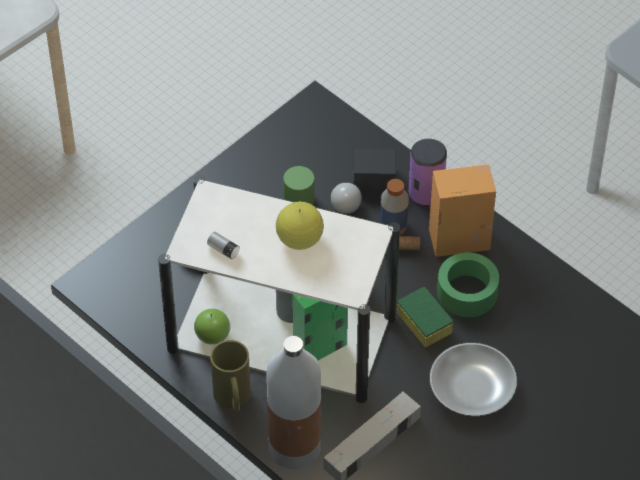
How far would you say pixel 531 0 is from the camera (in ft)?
16.95

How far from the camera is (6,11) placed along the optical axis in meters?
4.51

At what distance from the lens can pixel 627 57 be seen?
443.6 cm

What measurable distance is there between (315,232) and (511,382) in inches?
18.16

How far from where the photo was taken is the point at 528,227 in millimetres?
4744

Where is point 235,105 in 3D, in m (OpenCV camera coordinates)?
(-0.198, -0.315, 4.961)

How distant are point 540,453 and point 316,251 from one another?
1.698 feet

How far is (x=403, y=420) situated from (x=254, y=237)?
40.2 cm

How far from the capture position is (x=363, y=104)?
4.96m

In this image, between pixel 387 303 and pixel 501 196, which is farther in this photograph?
pixel 501 196

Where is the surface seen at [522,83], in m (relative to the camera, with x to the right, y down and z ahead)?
(0.478, -0.370, 5.003)

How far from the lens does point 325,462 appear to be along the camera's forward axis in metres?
3.55

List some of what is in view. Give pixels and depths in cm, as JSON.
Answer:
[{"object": "mug", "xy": [230, 374], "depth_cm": 356.6}, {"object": "can", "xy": [424, 167], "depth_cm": 382.9}]

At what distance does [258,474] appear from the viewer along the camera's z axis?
4.36m

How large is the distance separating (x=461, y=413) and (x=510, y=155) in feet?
4.48

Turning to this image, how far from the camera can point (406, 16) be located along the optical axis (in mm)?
5134

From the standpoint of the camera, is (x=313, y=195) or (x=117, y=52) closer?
(x=313, y=195)

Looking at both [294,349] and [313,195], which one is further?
[313,195]
